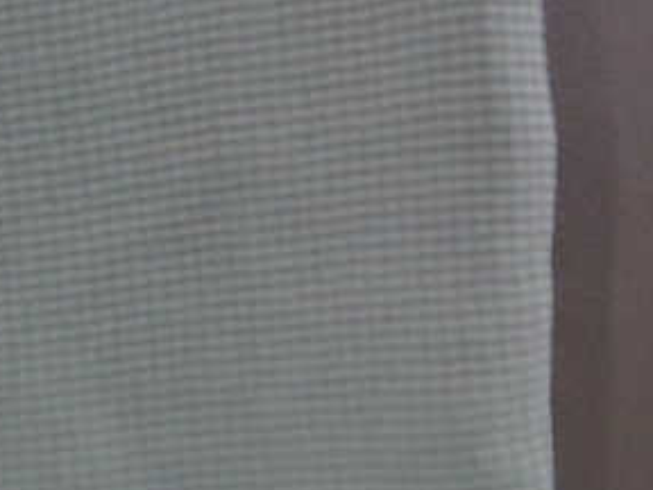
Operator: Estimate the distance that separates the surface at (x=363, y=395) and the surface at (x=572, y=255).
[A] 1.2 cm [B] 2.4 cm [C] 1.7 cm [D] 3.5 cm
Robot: [D] 3.5 cm
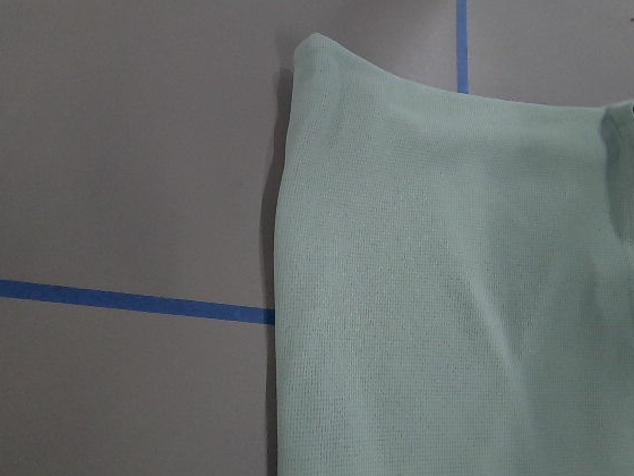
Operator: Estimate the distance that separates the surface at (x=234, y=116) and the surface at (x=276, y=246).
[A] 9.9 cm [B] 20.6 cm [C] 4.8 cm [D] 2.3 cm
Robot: [A] 9.9 cm
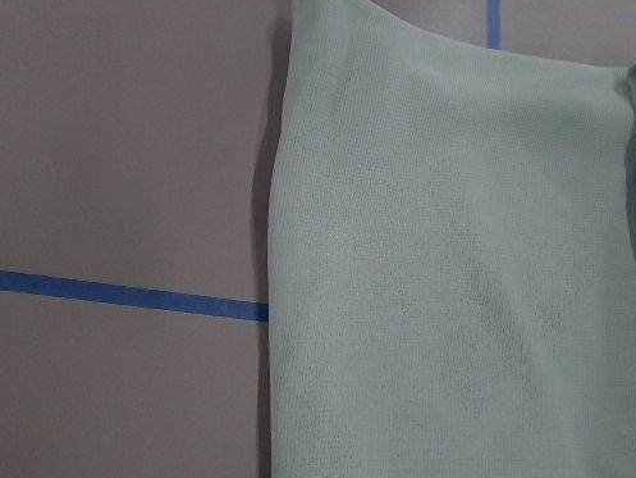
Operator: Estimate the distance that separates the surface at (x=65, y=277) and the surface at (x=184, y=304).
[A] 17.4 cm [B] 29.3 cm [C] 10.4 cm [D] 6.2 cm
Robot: [D] 6.2 cm
